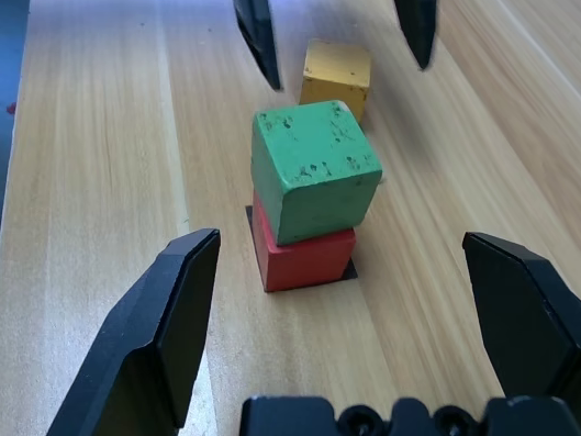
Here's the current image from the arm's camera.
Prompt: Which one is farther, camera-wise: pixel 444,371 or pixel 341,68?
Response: Pixel 341,68 is the more distant one.

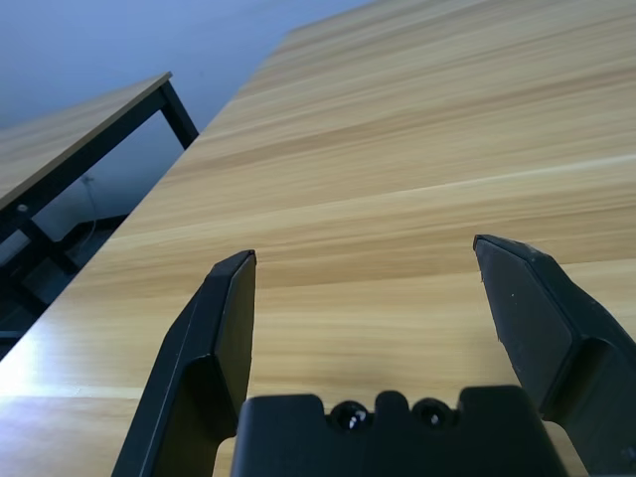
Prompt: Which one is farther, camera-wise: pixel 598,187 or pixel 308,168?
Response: Pixel 308,168 is the more distant one.

